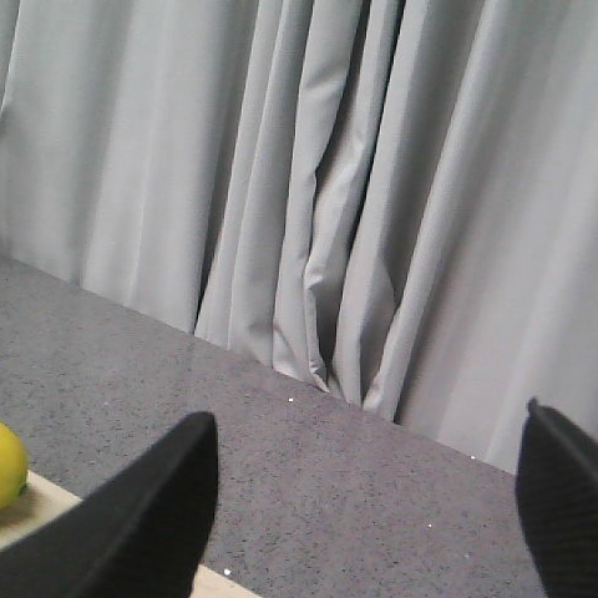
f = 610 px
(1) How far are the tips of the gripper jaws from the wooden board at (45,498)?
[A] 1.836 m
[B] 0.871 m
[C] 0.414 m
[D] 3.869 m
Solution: C
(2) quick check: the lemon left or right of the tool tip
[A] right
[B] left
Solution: B
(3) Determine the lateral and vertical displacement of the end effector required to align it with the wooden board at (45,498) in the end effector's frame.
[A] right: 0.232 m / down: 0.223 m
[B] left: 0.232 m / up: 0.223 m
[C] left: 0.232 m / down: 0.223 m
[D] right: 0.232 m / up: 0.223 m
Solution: C
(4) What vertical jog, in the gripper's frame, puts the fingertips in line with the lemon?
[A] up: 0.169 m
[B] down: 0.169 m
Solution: B
